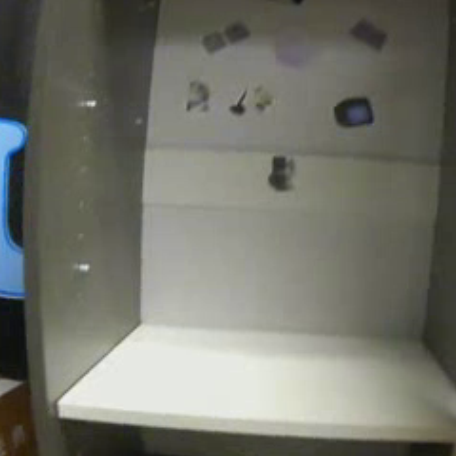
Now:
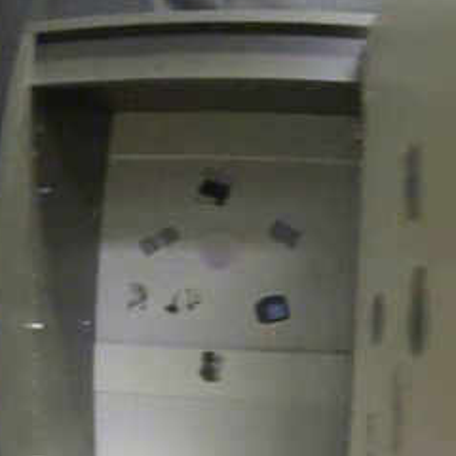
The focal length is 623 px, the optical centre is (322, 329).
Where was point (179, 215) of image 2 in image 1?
[249, 12]
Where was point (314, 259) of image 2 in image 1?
[401, 61]
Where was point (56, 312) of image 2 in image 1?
[108, 106]
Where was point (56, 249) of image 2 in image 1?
[112, 34]
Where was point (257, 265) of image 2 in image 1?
[337, 64]
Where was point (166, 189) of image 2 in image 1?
out of view
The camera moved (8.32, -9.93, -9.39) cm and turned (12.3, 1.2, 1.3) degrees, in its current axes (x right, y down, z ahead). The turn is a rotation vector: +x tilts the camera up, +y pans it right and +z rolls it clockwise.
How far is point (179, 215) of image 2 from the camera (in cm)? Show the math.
Same point in image 1: (249, 12)
Lens distortion: too large to triangulate
Estimated depth ≈ 81.4 cm
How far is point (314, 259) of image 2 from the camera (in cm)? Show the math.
Same point in image 1: (401, 61)
Lens distortion: too large to triangulate
Estimated depth ≈ 82.4 cm
